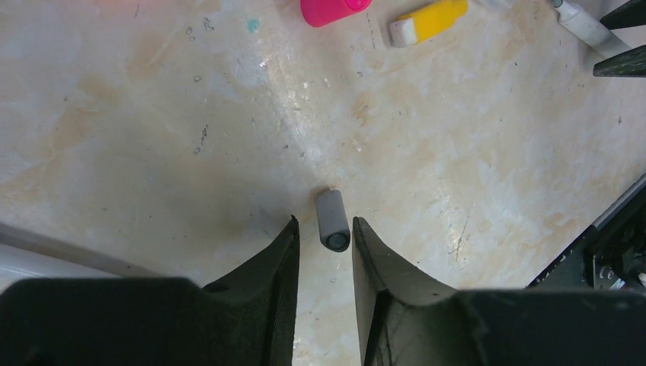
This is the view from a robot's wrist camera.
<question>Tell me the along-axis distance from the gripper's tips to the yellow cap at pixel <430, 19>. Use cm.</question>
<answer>7.0 cm.</answer>
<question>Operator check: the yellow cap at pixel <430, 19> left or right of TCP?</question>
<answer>Right.</answer>
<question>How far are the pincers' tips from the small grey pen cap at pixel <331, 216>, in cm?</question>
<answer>0.9 cm.</answer>
